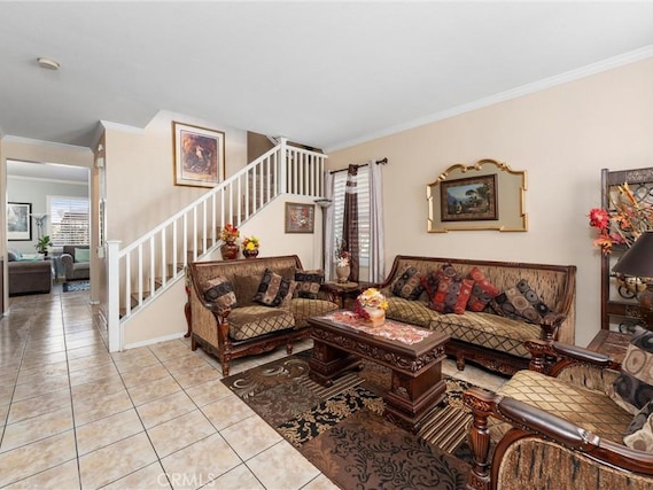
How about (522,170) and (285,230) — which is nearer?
(522,170)

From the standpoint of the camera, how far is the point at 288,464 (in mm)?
1721

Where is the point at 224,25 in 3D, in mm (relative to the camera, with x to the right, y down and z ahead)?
(-767, -1639, 2214)

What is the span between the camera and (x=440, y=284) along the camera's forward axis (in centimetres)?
340

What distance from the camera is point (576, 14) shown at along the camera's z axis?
2.18 meters

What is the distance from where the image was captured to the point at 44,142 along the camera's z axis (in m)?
4.91

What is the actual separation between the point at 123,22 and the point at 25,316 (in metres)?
4.88

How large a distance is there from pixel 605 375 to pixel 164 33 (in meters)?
3.77

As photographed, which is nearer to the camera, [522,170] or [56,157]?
[522,170]

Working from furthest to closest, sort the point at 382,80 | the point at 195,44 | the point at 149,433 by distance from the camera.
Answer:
1. the point at 382,80
2. the point at 195,44
3. the point at 149,433

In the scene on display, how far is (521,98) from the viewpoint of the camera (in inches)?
130

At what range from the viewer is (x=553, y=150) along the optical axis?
3113 millimetres

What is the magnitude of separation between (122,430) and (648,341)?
307 cm

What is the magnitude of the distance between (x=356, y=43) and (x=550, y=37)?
5.06ft

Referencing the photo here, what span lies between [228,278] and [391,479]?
8.84 feet

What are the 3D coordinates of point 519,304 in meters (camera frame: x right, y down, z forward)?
(1.90, 0.59, 3.02)

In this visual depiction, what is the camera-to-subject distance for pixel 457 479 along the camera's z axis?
1.63 m

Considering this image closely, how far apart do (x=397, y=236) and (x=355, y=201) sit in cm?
96

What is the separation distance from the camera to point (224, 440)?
1904 millimetres

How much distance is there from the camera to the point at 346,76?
2980mm

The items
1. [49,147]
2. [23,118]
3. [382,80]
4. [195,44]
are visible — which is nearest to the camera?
[195,44]

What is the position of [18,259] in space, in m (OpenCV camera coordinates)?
(-7.31, 0.35, 6.90)

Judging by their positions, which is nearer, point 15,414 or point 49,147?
point 15,414
